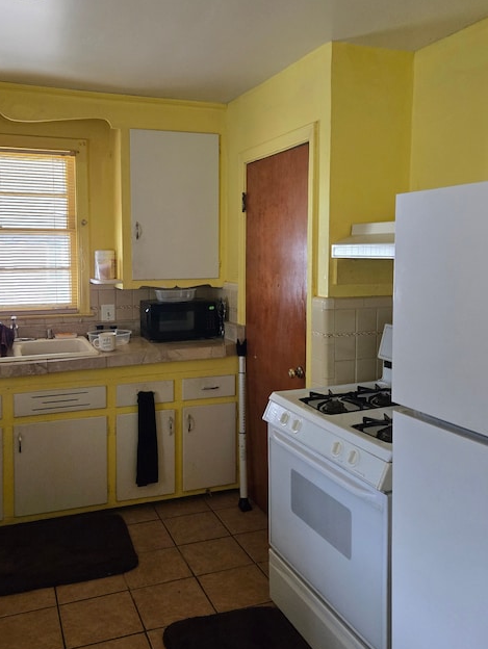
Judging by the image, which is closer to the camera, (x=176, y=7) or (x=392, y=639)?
(x=392, y=639)

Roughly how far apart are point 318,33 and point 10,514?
9.17ft

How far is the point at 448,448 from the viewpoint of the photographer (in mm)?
1430

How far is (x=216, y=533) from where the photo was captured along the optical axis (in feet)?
10.4

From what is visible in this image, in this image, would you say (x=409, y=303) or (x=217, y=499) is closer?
(x=409, y=303)

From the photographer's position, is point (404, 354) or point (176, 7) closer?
point (404, 354)

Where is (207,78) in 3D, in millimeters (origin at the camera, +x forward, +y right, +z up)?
(3036, -194, 1316)

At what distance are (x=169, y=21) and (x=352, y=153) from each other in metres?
0.96

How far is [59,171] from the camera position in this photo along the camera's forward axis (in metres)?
3.55

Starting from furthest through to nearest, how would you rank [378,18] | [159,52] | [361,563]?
[159,52], [378,18], [361,563]

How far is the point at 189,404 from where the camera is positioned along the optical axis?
3.43 meters

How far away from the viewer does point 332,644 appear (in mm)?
2095

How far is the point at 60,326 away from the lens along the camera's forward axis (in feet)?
11.8

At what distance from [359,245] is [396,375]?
0.85 metres

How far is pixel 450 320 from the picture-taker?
1.41 m

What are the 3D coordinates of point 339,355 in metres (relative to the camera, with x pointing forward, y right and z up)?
(2.67, 0.43, -0.14)

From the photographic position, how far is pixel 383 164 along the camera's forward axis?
2653 millimetres

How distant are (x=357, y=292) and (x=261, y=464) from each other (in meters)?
1.24

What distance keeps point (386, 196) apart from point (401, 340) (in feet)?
4.25

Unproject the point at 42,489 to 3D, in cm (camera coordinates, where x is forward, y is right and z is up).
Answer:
(314, -108, -88)

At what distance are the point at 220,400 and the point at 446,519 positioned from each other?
2.14 metres

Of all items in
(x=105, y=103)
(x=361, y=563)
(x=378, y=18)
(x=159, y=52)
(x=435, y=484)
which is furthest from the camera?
(x=105, y=103)

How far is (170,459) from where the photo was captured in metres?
3.42
